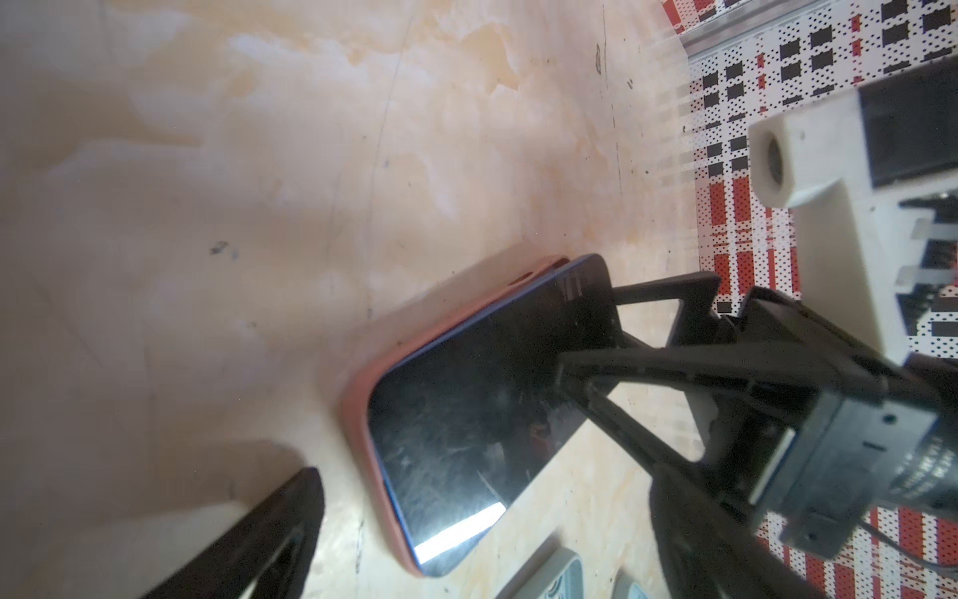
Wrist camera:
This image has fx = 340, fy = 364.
Compared with the fingertips, the pink phone case at [360, 400] sits off to the side by 38 mm left.
The gripper's remaining advance to be level with the pink phone case at [360, 400] is 18 mm.
The up/down move of the end effector in its own frame that lines it up with the pink phone case at [360, 400] is 14 mm up.
